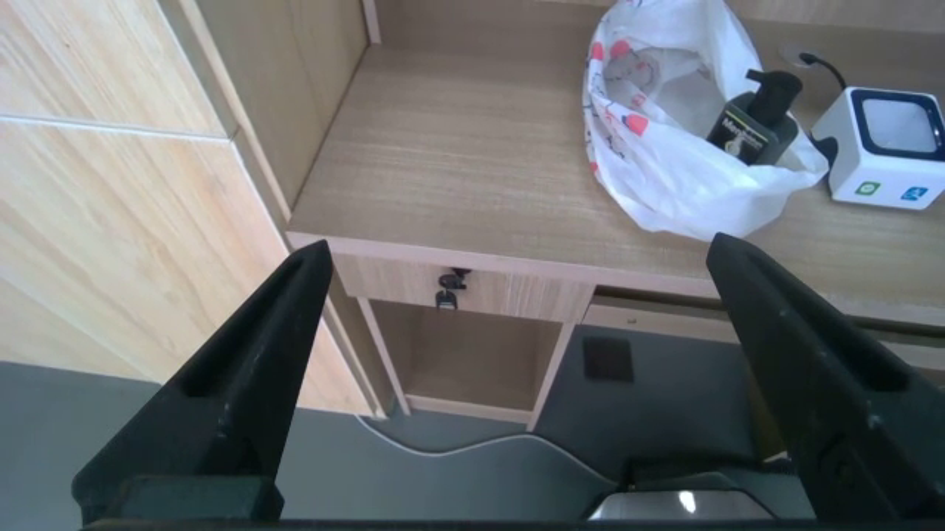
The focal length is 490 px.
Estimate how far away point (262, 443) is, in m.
0.091
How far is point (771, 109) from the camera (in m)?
0.425
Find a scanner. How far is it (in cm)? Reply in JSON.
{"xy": [894, 140], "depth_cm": 48.3}
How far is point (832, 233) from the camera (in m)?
0.493
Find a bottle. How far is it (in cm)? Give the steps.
Pixel: (753, 120)
Opposite edges: (734, 98), (796, 135)
Apparent span = sqrt((796 - 734)^2 + (135 - 98)^2) = 72 px
Actual span: about 6.3 cm
Depth = focal length * actual span / apparent span = 490 * 6.3 / 72 = 42.9 cm
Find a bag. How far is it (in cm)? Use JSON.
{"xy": [666, 133], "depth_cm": 44.4}
